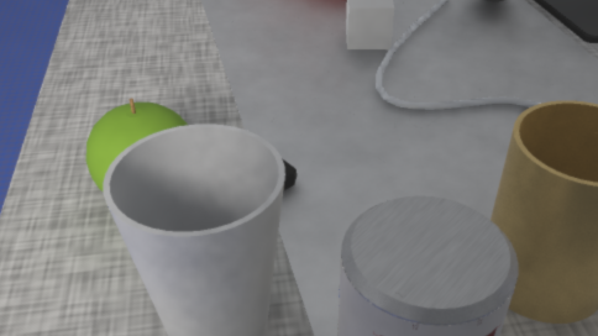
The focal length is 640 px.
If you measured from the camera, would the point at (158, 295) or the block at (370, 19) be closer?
point at (158, 295)
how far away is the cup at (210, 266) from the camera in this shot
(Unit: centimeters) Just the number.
29.4
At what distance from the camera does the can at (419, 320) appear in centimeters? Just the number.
23.8
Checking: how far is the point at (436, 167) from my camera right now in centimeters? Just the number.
48.3
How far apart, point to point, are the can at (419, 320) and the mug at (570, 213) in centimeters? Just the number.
12.4
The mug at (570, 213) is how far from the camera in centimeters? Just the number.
31.5
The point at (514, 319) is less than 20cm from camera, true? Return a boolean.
False
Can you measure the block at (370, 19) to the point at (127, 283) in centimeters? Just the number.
34.7
